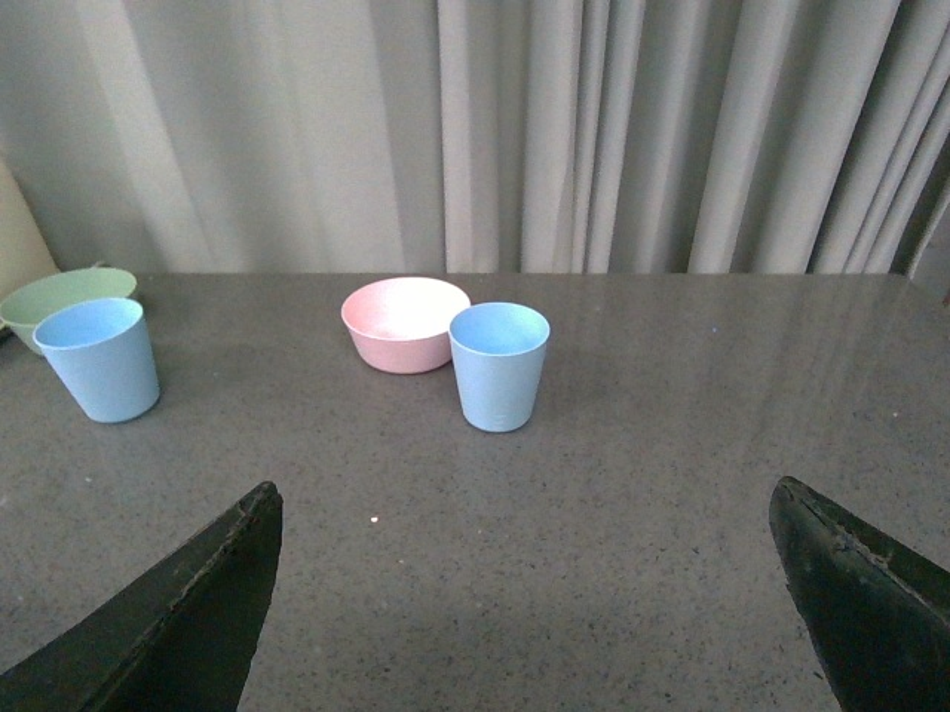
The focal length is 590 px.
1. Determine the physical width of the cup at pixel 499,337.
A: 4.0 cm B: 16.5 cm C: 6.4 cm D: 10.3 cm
C
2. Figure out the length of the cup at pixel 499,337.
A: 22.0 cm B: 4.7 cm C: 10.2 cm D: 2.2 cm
C
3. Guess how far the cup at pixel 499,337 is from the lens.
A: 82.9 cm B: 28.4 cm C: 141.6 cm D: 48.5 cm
D
